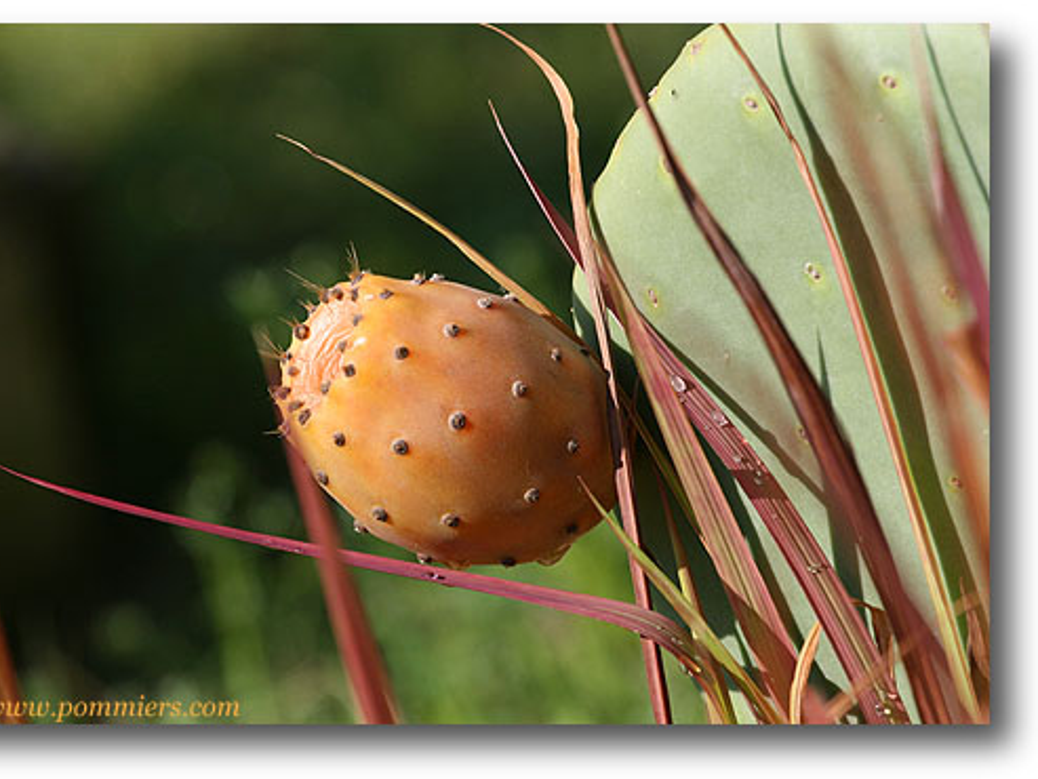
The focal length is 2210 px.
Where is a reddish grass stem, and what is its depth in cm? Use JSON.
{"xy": [815, 422], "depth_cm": 40.3}
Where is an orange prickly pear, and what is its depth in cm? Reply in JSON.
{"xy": [447, 417], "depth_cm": 38.7}
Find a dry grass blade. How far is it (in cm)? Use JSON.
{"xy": [428, 573], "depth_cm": 40.1}
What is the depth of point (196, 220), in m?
0.55
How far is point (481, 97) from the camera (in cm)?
49.3
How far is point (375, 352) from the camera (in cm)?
38.7
